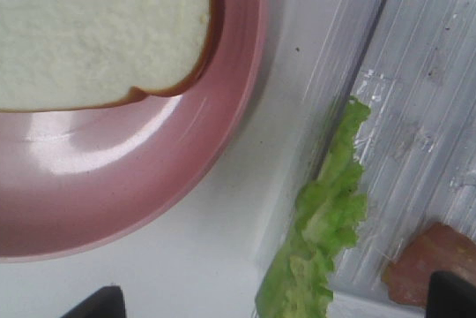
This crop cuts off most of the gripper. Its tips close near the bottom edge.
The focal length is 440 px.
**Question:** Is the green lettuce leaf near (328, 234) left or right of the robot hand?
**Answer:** Right

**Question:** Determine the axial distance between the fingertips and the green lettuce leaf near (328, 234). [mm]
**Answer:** Approx. 96 millimeters

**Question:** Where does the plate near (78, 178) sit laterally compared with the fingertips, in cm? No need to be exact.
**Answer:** 9 centimeters to the left

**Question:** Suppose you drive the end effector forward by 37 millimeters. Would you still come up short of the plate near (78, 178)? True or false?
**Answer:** True

